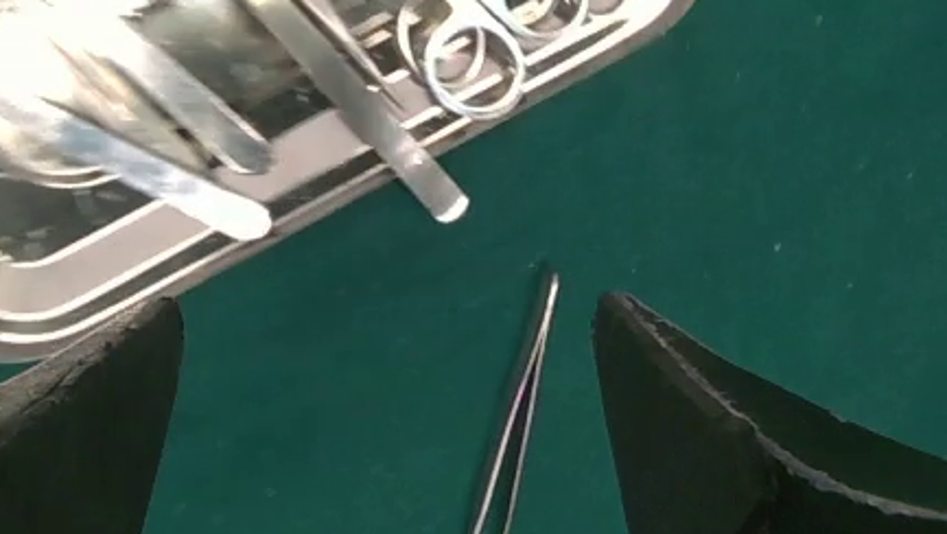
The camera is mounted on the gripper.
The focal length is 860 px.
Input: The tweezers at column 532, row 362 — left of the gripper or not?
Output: no
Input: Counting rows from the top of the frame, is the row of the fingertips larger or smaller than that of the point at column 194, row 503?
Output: smaller
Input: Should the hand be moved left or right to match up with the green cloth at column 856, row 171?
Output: right
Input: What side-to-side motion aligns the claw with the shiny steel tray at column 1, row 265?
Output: 109 mm to the left
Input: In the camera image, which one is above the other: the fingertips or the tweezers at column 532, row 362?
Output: the fingertips
